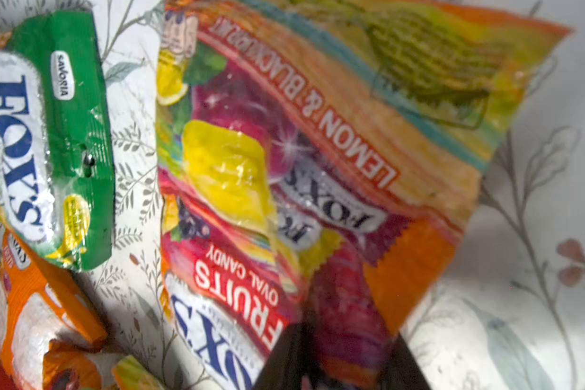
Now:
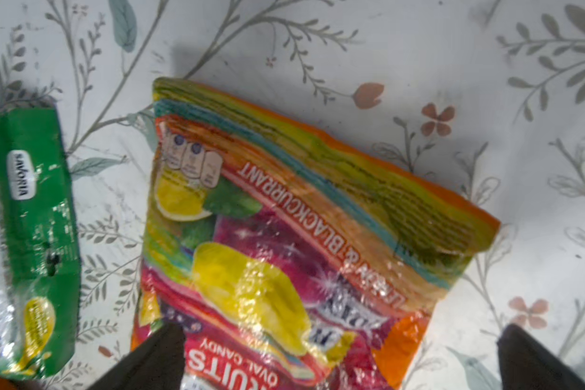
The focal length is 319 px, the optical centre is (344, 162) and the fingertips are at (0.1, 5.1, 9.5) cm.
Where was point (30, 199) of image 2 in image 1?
[70, 100]
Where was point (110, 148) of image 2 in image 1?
[133, 51]
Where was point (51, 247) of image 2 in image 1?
[87, 150]
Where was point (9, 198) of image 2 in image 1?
[52, 96]
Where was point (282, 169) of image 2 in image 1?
[251, 15]
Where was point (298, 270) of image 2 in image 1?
[259, 132]
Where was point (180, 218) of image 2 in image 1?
[169, 101]
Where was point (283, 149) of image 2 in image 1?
out of view
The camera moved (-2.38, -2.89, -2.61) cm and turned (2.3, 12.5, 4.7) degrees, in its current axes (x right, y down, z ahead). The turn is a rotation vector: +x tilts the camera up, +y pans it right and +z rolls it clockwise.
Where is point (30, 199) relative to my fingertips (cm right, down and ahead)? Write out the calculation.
Same point in image 1: (70, 100)
Lens distortion: small
Corrected for the turn = (70, 100) rotated by (-2.3, -12.5, -4.7) degrees = (-84, 130)
Parallax in x = -84 - 30 = -114 px
Pixels from centre = -84 - 344 = -428 px
Depth = (focal length · move right - pixels from centre · move ahead) / parallax = (319 · (-2.38) - (-428) · (-2.61)) / (-114) = (-759.22 - 1117.08) / (-114) = -1876.3 / (-114) = 16.5 cm
Right of the camera = (x - centre x) · depth / focal length = (30 - 344) · 16.5 / 319 = -16.2 cm
Down from the camera = (y - centre y) · depth / focal length = (199 - 162) · 16.5 / 319 = 1.9 cm
Offset = (right, down, depth) - fingertips = (-16.2, 1.9, 16.5) - (0.1, 5.1, 9.5) = (-16.3, -3.2, 7.0) cm
Would closing now pinch that exact spot? no
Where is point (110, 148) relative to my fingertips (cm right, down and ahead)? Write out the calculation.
Same point in image 1: (133, 51)
Lens distortion: small
Corrected for the turn = (133, 51) rotated by (-2.3, -12.5, -4.7) degrees = (8, 68)
Parallax in x = 8 - 110 = -102 px
Pixels from centre = 8 - 344 = -336 px
Depth = (focal length · move right - pixels from centre · move ahead) / parallax = (319 · (-2.38) - (-336) · (-2.61)) / (-102) = (-759.22 - 876.96) / (-102) = -1636.18 / (-102) = 16.0 cm
Right of the camera = (x - centre x) · depth / focal length = (110 - 344) · 16.0 / 319 = -11.7 cm
Down from the camera = (y - centre y) · depth / focal length = (148 - 162) · 16.0 / 319 = -0.7 cm
Offset = (right, down, depth) - fingertips = (-11.7, -0.7, 16.0) - (0.1, 5.1, 9.5) = (-11.8, -5.8, 6.5) cm
Would closing now pinch that exact spot? no
